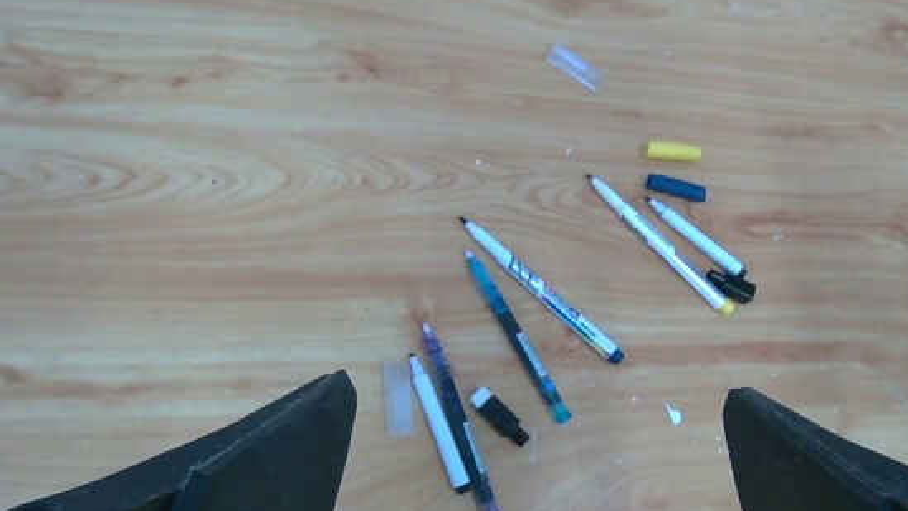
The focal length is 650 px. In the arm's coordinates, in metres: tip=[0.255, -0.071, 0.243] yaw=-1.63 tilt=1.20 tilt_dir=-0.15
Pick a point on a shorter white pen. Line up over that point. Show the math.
Shorter white pen: at (427, 397)
Where the gripper would land: (440, 470)
Gap right in the picture ≈ -0.010 m
Gap up in the picture ≈ 0.039 m
Picture right, in the arm's axes = (cos(yaw), sin(yaw)) = (cos(-1.63), sin(-1.63)) = (-0.059, -0.998)
Picture up, in the arm's axes = (-sin(yaw), cos(yaw)) = (0.998, -0.059)
Move = gap right × picture right + gap up × picture up = -0.010 × (-0.059, -0.998) + 0.039 × (0.998, -0.059) = (0.040, 0.008) m
Target = tip + move = (0.255, -0.071) + (0.040, 0.008) = (0.295, -0.063) m
Length of the move = √(0.040² + 0.008²) = 0.041 m
Lined up to begin with (within 0.02 m)? 0.041 ≥ 0.02, so no
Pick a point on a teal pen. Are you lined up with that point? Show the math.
Teal pen: at (487, 286)
Where the gripper would land: (440, 470)
Gap right in the picture ≈ 0.020 m
Gap up in the picture ≈ 0.110 m
Picture right, in the arm's axes = (cos(yaw), sin(yaw)) = (cos(-1.63), sin(-1.63)) = (-0.059, -0.998)
Picture up, in the arm's axes = (-sin(yaw), cos(yaw)) = (0.998, -0.059)
Move = gap right × picture right + gap up × picture up = 0.020 × (-0.059, -0.998) + 0.110 × (0.998, -0.059) = (0.109, -0.026) m
Target = tip + move = (0.255, -0.071) + (0.109, -0.026) = (0.364, -0.097) m
Length of the move = √(0.109² + (-0.026)²) = 0.112 m
Lined up (within 0.02 m)? 0.112 ≥ 0.02, so no
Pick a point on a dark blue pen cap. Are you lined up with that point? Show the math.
Dark blue pen cap: at (667, 184)
Where the gripper would land: (440, 470)
Gap right in the picture ≈ 0.140 m
Gap up in the picture ≈ 0.198 m
Picture right, in the arm's axes = (cos(yaw), sin(yaw)) = (cos(-1.63), sin(-1.63)) = (-0.059, -0.998)
Picture up, in the arm's axes = (-sin(yaw), cos(yaw)) = (0.998, -0.059)
Move = gap right × picture right + gap up × picture up = 0.140 × (-0.059, -0.998) + 0.198 × (0.998, -0.059) = (0.189, -0.151) m
Target = tip + move = (0.255, -0.071) + (0.189, -0.151) = (0.444, -0.222) m
Length of the move = √(0.189² + (-0.151)²) = 0.242 m
Lined up (within 0.02 m)? 0.242 ≥ 0.02, so no
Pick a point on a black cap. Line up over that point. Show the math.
Black cap: at (733, 286)
Where the gripper would land: (440, 470)
Gap right in the picture ≈ 0.186 m
Gap up in the picture ≈ 0.128 m
Picture right, in the arm's axes = (cos(yaw), sin(yaw)) = (cos(-1.63), sin(-1.63)) = (-0.059, -0.998)
Picture up, in the arm's axes = (-sin(yaw), cos(yaw)) = (0.998, -0.059)
Move = gap right × picture right + gap up × picture up = 0.186 × (-0.059, -0.998) + 0.128 × (0.998, -0.059) = (0.117, -0.193) m
Target = tip + move = (0.255, -0.071) + (0.117, -0.193) = (0.372, -0.264) m
Length of the move = √(0.117² + (-0.193)²) = 0.226 m
Lined up to begin with (within 0.02 m)? 0.226 ≥ 0.02, so no
